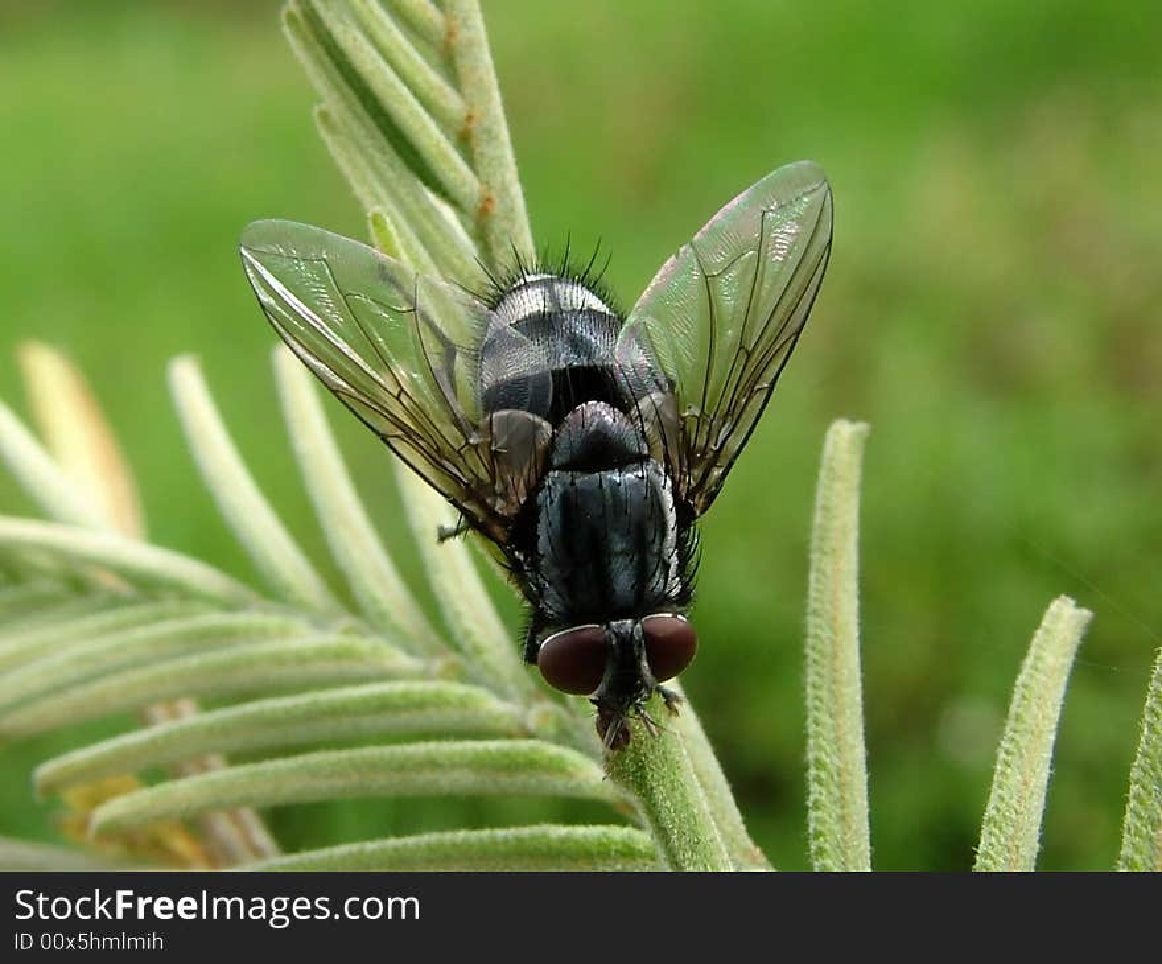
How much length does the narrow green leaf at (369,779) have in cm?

Approx. 1.0 cm.

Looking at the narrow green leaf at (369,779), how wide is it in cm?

Approx. 0.1 cm.

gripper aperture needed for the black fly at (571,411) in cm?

Approx. 1.2 cm.

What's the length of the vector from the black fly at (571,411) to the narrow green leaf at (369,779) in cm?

Approx. 1.0 cm.

